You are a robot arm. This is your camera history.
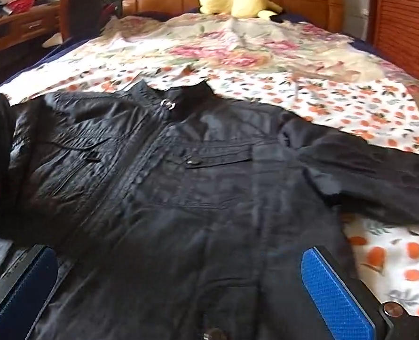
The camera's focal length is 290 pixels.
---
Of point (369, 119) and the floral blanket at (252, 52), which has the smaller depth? point (369, 119)
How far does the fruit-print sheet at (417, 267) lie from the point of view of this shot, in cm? 22.8 centimeters
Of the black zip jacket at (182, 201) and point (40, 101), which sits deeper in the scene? point (40, 101)
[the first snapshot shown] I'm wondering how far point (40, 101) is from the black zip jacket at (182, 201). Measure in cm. 36.3 centimeters
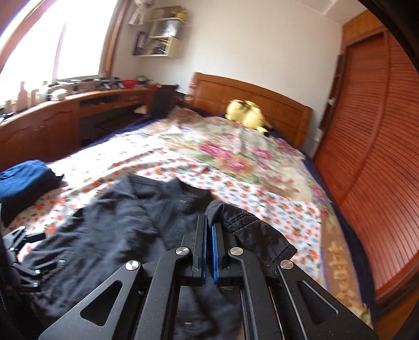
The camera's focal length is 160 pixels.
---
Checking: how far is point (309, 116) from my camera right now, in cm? 149.2 centimeters
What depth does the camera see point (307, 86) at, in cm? 138.1 centimeters
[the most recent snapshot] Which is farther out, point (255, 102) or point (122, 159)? point (255, 102)
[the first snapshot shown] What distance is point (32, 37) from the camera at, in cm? 135.7 centimeters
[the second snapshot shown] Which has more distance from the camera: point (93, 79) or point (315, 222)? point (93, 79)
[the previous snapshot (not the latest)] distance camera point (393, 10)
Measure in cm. 101.8 centimeters
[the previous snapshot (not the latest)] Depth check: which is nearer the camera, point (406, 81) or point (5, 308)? point (5, 308)
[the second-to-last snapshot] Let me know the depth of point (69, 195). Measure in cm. 31.7 centimeters
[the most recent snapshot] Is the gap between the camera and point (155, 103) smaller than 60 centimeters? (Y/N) N
